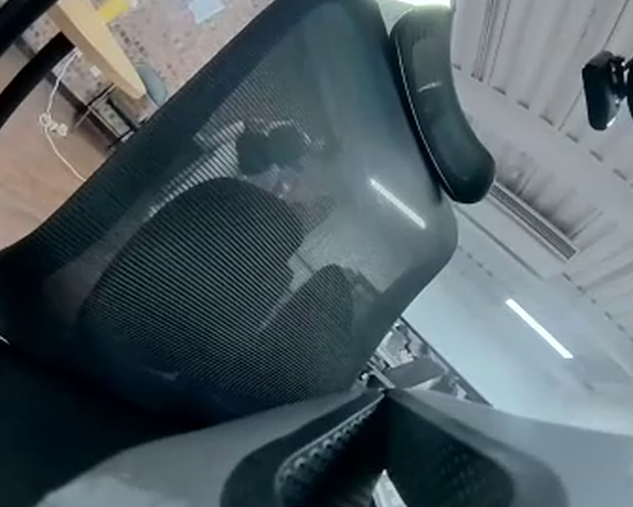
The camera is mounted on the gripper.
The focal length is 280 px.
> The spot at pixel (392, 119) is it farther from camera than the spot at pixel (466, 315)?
No
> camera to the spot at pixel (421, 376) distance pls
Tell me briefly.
Roughly 1.59 meters.
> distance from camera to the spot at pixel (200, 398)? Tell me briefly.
Looks like 0.29 meters.
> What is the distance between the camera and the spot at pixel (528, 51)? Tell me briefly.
The depth is 1.35 meters.
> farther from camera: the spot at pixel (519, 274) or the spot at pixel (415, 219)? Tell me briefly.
The spot at pixel (519, 274) is farther.
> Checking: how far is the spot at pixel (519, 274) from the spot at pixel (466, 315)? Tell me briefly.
They're about 1.07 meters apart.
